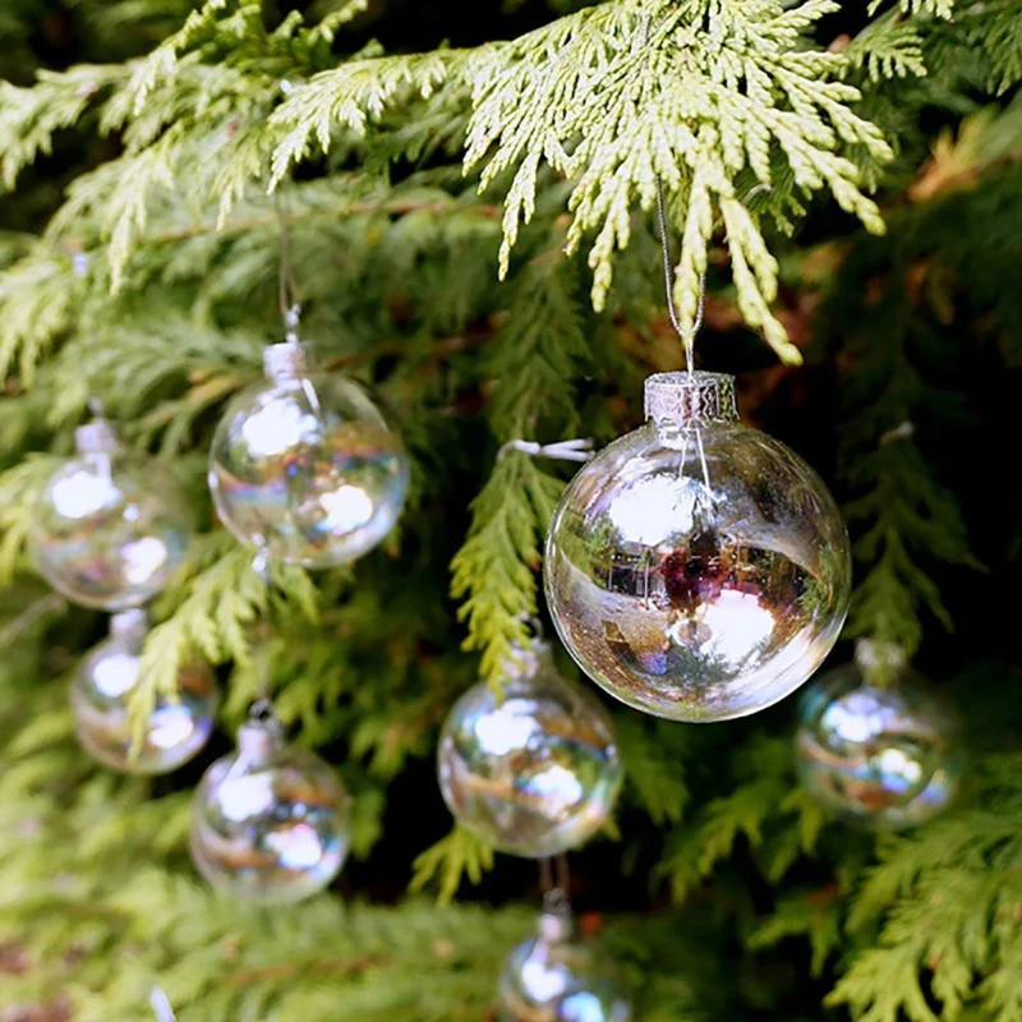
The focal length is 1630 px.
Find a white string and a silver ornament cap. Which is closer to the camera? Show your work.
White string: at (551, 449), depth ≈ 44.8 cm
Silver ornament cap: at (690, 399), depth ≈ 32.8 cm
Compare the depths: 32.8 < 44.8
Answer: silver ornament cap
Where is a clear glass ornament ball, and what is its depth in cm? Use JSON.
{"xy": [698, 560], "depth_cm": 32.0}
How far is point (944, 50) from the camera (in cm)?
38.9
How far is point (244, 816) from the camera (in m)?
0.543
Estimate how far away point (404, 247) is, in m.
0.569
